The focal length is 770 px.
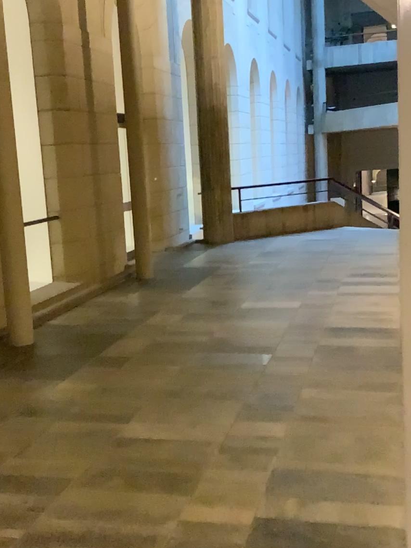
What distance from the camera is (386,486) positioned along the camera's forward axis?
337cm

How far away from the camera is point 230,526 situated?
3.11 m

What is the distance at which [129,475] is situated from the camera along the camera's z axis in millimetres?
3642

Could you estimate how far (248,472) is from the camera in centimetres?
363

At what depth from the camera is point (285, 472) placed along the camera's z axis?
3.61 m

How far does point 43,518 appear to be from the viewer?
3.23 m

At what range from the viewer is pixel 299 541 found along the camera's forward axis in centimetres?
297
